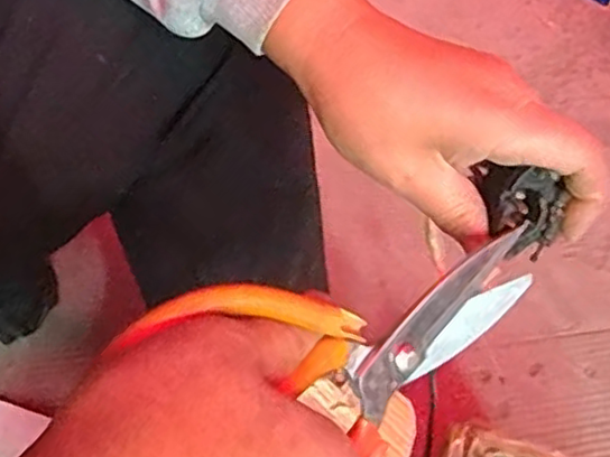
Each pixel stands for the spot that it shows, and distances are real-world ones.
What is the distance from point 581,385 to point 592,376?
0.060 feet

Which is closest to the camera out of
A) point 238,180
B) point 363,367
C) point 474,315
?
point 363,367

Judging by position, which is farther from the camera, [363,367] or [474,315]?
[474,315]

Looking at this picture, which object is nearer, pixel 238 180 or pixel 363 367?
pixel 363 367

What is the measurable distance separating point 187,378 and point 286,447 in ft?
0.10

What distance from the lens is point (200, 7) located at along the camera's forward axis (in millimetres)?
303

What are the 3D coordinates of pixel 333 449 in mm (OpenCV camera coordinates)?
(8, 60, 200)

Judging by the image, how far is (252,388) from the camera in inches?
7.54

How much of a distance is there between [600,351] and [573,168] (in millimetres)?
558

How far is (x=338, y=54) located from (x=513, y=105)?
0.07 meters

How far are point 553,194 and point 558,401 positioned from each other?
0.50 metres

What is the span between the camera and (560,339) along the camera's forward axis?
774mm

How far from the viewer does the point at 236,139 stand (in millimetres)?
403

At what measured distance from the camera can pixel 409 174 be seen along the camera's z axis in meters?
0.29

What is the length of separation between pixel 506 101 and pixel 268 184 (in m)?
0.20

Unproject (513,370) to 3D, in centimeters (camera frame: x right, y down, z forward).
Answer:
(21.3, 14.4, 74.6)

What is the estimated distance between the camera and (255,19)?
29.3 cm

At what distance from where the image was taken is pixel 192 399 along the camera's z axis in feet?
0.58

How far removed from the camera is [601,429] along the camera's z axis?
71.5cm

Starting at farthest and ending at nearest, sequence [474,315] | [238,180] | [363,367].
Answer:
[238,180], [474,315], [363,367]

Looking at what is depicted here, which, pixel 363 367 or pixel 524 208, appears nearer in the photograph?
pixel 363 367

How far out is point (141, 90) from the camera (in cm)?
36.9

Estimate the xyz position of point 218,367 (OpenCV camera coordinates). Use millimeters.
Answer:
(-23, 36, 189)
